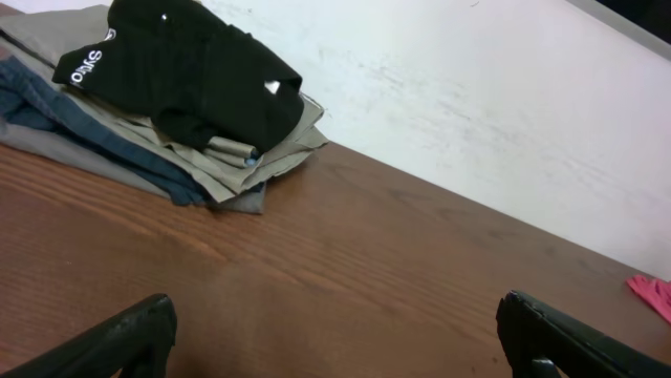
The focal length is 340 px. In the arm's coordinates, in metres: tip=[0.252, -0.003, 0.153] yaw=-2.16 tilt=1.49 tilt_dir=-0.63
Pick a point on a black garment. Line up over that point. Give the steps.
Black garment: at (178, 67)
Going straight down, the gripper lands: below the image
Gap right in the image ≈ -0.142 m
Gap up in the image ≈ 0.278 m
Image right, in the arm's axes = (cos(yaw), sin(yaw)) = (cos(-2.16), sin(-2.16)) = (-0.556, -0.831)
Image up, in the arm's axes = (-sin(yaw), cos(yaw)) = (0.831, -0.556)
Move = gap right × image right + gap up × image up = -0.142 × (-0.556, -0.831) + 0.278 × (0.831, -0.556) = (0.310, -0.037) m
Target = tip + move = (0.252, -0.003) + (0.310, -0.037) = (0.562, -0.040) m
Distance to move = √(0.310² + (-0.037)²) = 0.312 m
Lined up to begin with (within 0.02 m)? 0.312 ≥ 0.02, so no
